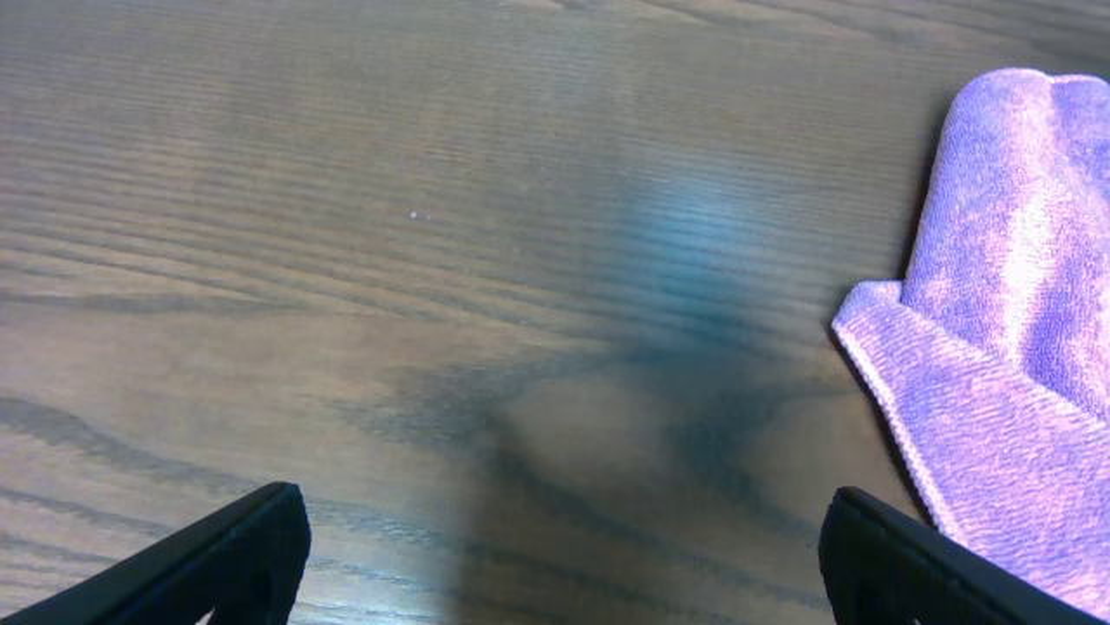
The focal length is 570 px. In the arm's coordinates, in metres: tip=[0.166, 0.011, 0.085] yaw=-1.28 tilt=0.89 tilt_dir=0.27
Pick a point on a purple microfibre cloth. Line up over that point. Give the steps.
Purple microfibre cloth: at (977, 339)
Going straight down, the gripper lands at: (548, 544)
Gap right in the image ≈ 0.143 m
Gap up in the image ≈ 0.063 m
Image right, in the arm's axes = (cos(yaw), sin(yaw)) = (cos(-1.28), sin(-1.28)) = (0.287, -0.958)
Image up, in the arm's axes = (-sin(yaw), cos(yaw)) = (0.958, 0.287)
Move = gap right × image right + gap up × image up = 0.143 × (0.287, -0.958) + 0.063 × (0.958, 0.287) = (0.101, -0.119) m
Goal = tip + move = (0.166, 0.011) + (0.101, -0.119) = (0.267, -0.108) m
Length of the move = √(0.101² + (-0.119)²) = 0.156 m
Lined up already (within 0.02 m)? 0.156 ≥ 0.02, so no
